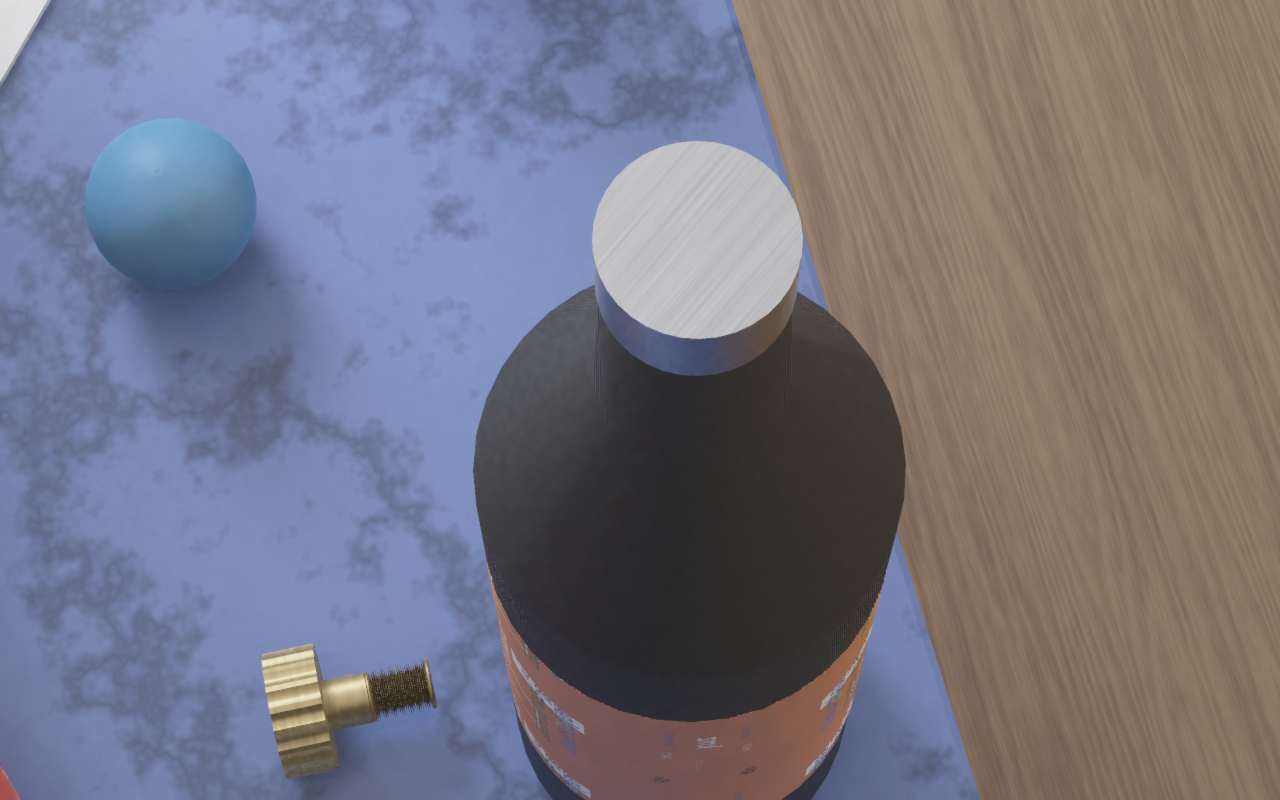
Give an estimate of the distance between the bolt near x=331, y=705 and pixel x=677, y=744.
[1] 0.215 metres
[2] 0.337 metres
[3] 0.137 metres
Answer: 3
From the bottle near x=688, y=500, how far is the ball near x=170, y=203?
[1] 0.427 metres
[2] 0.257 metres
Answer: 2
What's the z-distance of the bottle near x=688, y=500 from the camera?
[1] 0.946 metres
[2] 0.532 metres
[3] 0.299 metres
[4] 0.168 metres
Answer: 2
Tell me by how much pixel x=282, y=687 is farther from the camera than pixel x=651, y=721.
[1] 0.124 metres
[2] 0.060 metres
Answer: 1
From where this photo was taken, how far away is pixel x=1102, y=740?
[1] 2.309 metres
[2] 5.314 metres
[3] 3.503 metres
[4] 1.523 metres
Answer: 4
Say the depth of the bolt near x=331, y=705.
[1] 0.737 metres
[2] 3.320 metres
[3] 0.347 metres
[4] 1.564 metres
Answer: 1
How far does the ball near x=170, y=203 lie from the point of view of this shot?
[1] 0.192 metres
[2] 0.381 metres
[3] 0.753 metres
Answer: 3
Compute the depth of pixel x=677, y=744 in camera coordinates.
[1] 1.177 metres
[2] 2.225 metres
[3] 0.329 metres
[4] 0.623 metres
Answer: 4
